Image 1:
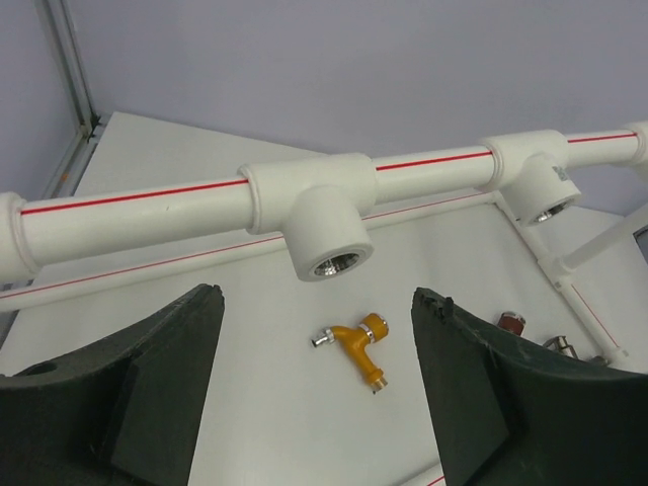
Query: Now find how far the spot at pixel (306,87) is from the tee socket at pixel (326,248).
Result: 54.5 centimetres
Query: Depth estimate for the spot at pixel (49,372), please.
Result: 6.8 centimetres
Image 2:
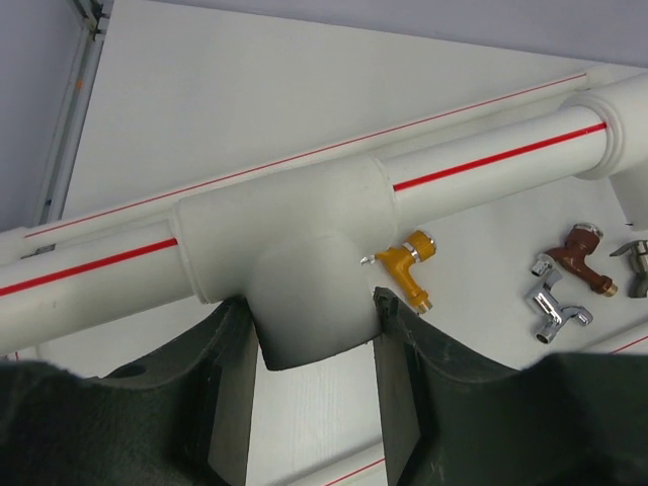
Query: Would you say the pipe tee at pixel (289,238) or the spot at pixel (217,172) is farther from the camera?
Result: The spot at pixel (217,172)
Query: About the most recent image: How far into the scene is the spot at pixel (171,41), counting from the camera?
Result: 57.4 centimetres
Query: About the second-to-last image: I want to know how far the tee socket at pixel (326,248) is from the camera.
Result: 17.0 centimetres
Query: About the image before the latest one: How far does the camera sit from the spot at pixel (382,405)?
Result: 53.3 centimetres
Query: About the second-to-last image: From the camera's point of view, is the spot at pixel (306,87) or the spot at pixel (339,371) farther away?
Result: The spot at pixel (306,87)
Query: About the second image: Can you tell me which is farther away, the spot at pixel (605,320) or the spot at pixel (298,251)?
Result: The spot at pixel (605,320)
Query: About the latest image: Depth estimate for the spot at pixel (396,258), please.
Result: 50.6 centimetres
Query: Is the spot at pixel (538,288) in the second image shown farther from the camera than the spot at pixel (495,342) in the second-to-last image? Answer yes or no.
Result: Yes
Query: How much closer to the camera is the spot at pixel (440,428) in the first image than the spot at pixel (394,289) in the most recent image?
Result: 40.3 centimetres
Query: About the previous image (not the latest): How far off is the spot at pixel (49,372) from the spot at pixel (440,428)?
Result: 9.9 centimetres
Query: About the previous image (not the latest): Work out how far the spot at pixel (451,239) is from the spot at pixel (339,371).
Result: 33.3 centimetres
